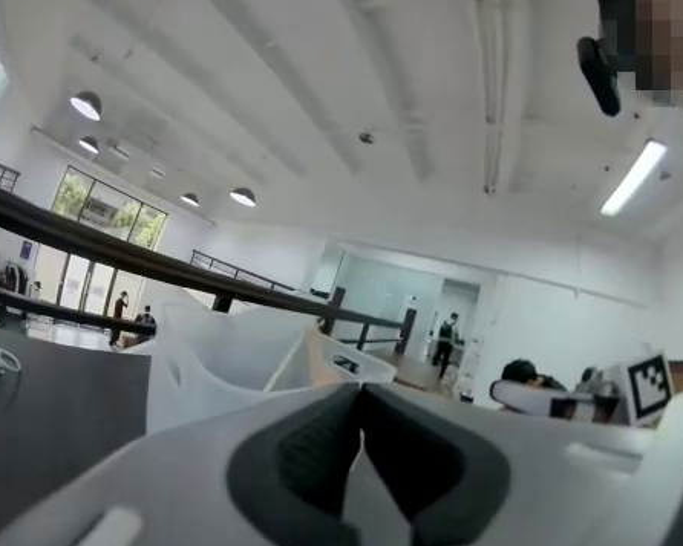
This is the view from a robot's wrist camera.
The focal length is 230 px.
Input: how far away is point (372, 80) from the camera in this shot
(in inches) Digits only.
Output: 91.5
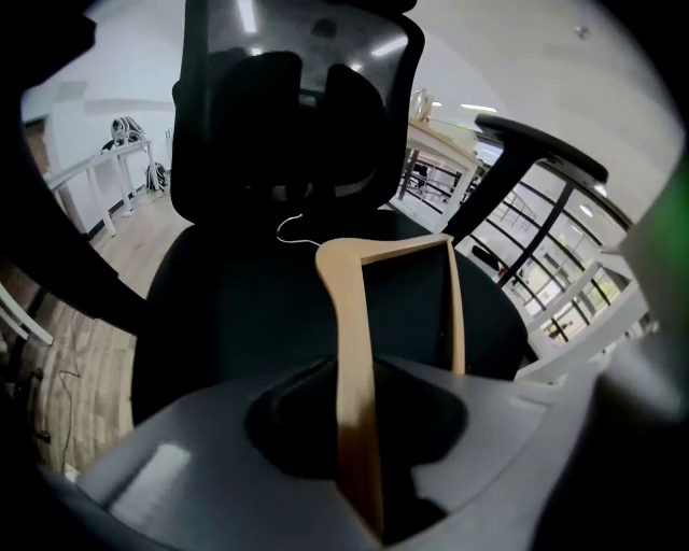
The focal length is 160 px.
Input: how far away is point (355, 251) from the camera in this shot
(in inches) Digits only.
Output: 5.9
